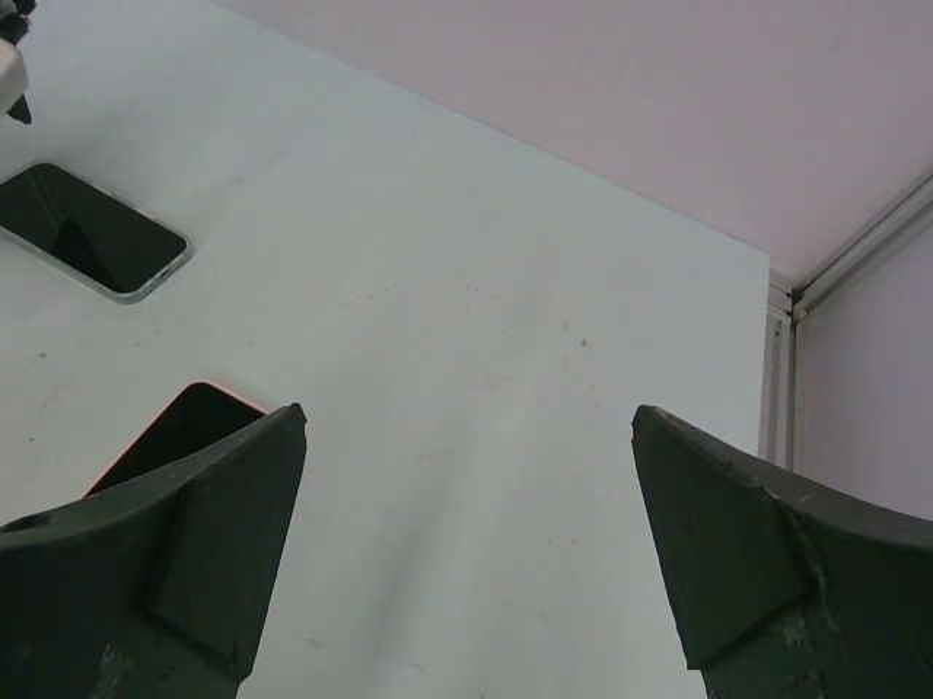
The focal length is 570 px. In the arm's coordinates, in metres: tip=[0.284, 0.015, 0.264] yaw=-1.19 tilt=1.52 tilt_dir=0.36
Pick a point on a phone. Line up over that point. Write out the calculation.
Phone: at (56, 214)
Going straight down, the gripper lands at: (371, 615)
Gap right in the image ≈ -0.271 m
Gap up in the image ≈ 0.269 m
Image right, in the arm's axes = (cos(yaw), sin(yaw)) = (cos(-1.19), sin(-1.19)) = (0.372, -0.928)
Image up, in the arm's axes = (-sin(yaw), cos(yaw)) = (0.928, 0.372)
Move = gap right · image right + gap up · image up = -0.271 · (0.372, -0.928) + 0.269 · (0.928, 0.372) = (0.149, 0.352) m
Goal = tip + move = (0.284, 0.015) + (0.149, 0.352) = (0.433, 0.367) m
Length of the move = √(0.149² + 0.352²) = 0.382 m
Already lined up (within 0.02 m)? 0.382 ≥ 0.02, so no
